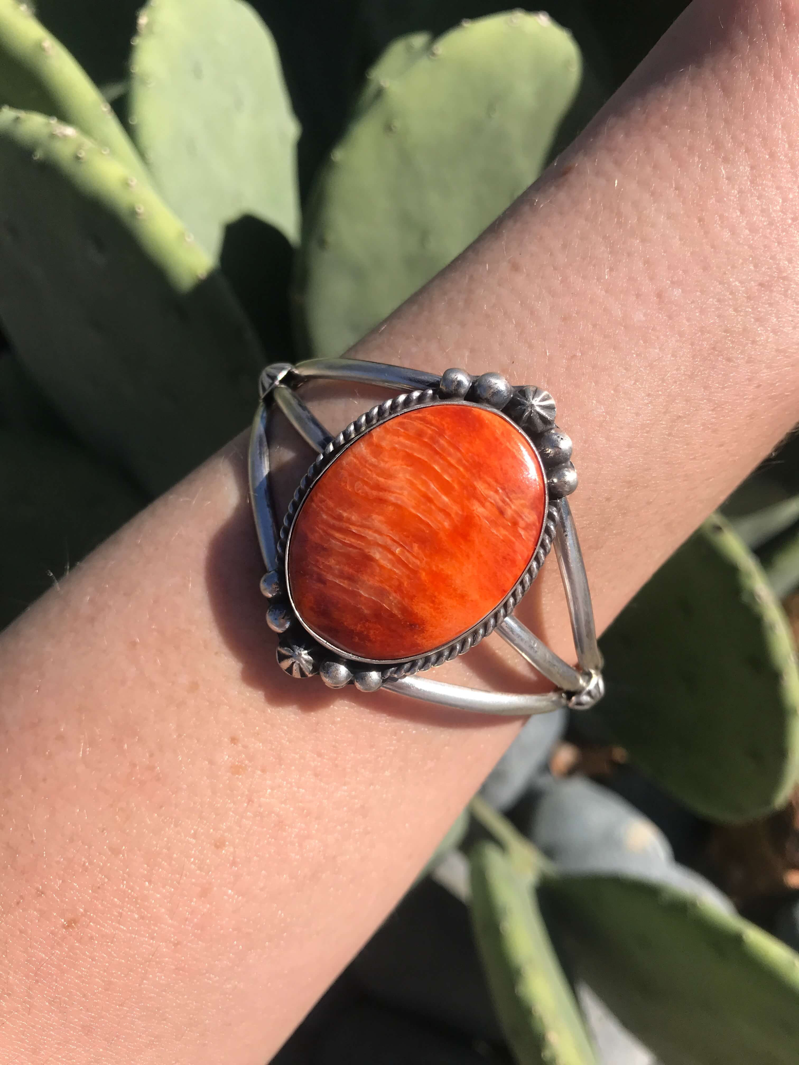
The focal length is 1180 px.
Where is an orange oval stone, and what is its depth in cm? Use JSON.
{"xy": [417, 531], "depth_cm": 16.9}
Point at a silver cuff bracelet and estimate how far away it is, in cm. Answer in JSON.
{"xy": [422, 535], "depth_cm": 16.9}
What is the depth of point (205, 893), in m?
0.18
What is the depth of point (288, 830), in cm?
18.0
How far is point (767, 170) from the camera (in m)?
0.18
